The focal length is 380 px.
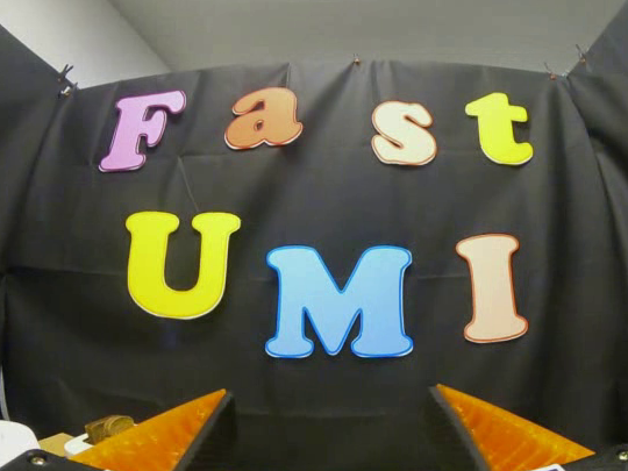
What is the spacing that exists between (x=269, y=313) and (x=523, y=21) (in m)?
2.38

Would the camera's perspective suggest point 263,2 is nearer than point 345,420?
No

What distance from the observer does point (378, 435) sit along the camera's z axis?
770mm

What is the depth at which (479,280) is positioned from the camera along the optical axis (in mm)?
859

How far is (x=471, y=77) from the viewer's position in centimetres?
111.5

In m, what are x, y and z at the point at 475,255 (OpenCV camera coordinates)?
(0.406, 0.057, 0.883)

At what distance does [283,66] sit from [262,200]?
1.885ft

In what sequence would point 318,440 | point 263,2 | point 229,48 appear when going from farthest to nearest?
point 229,48 → point 263,2 → point 318,440

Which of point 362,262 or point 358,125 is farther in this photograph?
point 358,125

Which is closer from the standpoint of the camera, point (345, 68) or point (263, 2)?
point (345, 68)

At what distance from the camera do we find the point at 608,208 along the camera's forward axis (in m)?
0.79

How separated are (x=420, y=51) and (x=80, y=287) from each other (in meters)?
2.51

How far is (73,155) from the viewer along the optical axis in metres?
1.10

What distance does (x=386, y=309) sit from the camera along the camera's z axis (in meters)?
0.87

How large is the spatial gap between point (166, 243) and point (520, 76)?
1.35 meters

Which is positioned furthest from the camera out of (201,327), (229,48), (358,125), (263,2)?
(229,48)

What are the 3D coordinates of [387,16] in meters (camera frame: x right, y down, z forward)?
(0.459, -1.594, 1.991)

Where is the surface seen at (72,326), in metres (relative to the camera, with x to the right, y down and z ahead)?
(-0.712, 0.300, 0.907)

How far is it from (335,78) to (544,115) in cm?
70.8

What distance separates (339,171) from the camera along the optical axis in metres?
1.02

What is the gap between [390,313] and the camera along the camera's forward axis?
0.87 meters

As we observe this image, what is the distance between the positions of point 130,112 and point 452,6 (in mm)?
1961

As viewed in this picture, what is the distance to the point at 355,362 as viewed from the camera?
84.2cm
